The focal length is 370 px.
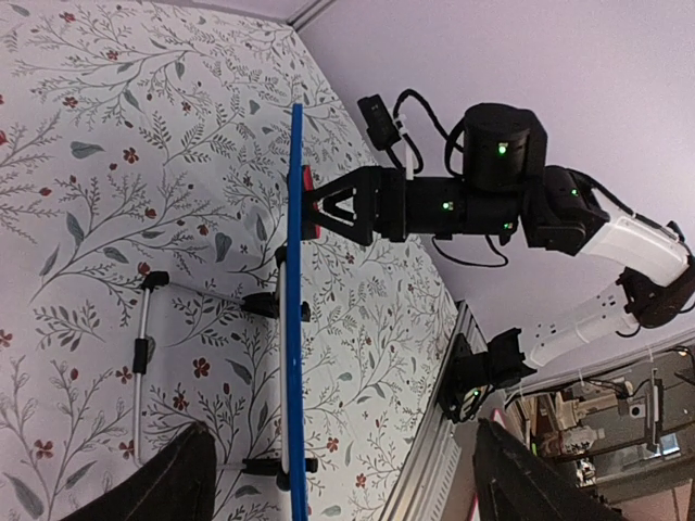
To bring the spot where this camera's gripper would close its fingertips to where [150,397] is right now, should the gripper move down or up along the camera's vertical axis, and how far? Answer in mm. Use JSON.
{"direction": "down", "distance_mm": 54}

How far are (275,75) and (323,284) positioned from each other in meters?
0.349

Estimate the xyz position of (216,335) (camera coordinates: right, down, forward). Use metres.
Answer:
(-0.111, 0.070, 0.305)

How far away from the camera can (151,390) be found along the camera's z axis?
0.239m

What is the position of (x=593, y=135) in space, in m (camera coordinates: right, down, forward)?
(0.465, -0.225, 0.559)

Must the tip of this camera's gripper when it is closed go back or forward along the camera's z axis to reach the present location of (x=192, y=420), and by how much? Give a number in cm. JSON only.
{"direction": "forward", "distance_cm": 16.1}

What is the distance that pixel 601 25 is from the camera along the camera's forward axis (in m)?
0.473

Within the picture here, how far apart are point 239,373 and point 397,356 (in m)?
0.271

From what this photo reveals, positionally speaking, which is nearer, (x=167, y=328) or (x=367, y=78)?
(x=167, y=328)

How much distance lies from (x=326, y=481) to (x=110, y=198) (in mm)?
336

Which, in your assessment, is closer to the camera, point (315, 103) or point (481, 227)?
point (481, 227)

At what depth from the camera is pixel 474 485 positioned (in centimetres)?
54.9

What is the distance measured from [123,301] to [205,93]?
10.89 inches

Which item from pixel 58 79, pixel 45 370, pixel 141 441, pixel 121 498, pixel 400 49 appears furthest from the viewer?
pixel 400 49

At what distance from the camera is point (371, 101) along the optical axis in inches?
13.33

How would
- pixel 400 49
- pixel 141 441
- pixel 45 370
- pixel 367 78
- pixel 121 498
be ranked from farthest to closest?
pixel 367 78 → pixel 400 49 → pixel 141 441 → pixel 45 370 → pixel 121 498

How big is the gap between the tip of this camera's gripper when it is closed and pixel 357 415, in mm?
339

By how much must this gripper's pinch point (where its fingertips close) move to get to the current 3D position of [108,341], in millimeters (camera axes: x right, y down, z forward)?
(-171, 10, 133)

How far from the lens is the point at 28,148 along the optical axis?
21.2 cm

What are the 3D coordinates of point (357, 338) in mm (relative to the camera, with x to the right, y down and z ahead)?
(17, 104, 458)

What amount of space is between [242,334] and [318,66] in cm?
63.9

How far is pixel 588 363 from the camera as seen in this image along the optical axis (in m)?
0.715

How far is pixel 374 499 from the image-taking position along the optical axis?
14.39 inches

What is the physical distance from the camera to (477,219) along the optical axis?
321 millimetres

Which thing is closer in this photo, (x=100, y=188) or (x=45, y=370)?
(x=45, y=370)

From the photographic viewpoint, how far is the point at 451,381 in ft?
1.968

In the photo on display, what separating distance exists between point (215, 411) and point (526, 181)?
32.8cm
